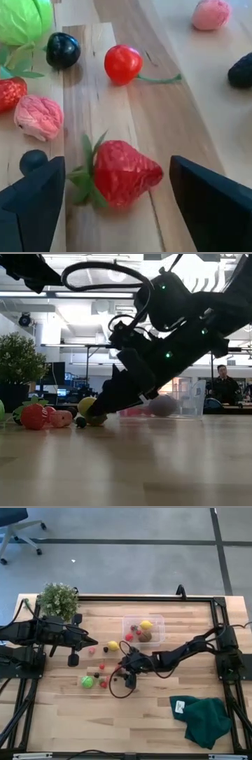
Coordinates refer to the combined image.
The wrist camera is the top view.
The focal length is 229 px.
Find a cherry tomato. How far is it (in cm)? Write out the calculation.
Position in the image: (123, 63)
Endpoints: (106, 74), (138, 52)
Size in pixels = √((138 - 106)² + (74 - 52)²) = 39 px
Real size ≈ 2.5 cm
Depth = focal length · real size / size in pixels = 229 · 2.5 / 39 = 14.7 cm
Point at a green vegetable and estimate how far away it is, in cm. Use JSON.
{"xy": [16, 19], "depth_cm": 15.9}
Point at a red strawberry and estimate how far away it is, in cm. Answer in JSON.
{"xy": [126, 173], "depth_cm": 10.0}
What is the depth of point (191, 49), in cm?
17.8
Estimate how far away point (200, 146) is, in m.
0.132
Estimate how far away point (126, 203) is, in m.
0.104
